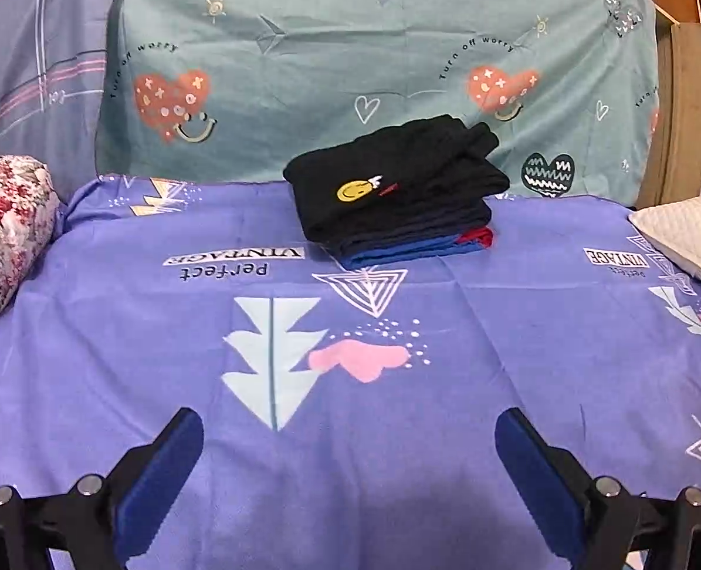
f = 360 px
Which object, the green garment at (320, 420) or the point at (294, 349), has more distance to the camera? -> Not in the image
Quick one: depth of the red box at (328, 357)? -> Not in view
From the camera, how far is the point at (250, 236)? -> About 18.6 in
Let me know whether the purple sheet at (348, 381) is farther from the camera than 17 in. Reply YES or NO. -> NO
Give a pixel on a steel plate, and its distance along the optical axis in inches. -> Can't see any steel plate
